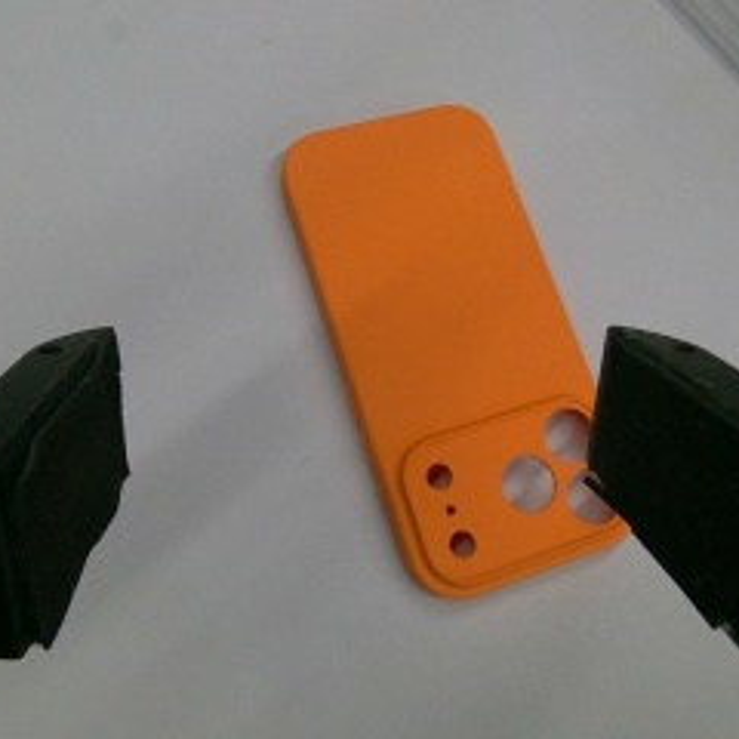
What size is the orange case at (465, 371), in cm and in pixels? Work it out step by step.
Physical size: about 15.0 cm
Opposite edges: (384, 121), (531, 575)
Size in pixels = sqrt((531 - 384)^2 + (575 - 121)^2) = 477 px
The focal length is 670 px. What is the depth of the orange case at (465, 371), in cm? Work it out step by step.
Distance from the camera = focal length * physical size / size in pixels = 670 * 15.0 / 477 = 21.1 cm
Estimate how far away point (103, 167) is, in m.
0.22
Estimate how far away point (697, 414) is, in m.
0.07
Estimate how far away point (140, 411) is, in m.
0.20
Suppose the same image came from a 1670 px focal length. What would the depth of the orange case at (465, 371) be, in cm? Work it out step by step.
Distance from the camera = focal length * physical size / size in pixels = 1670 * 15.0 / 477 = 52.5 cm
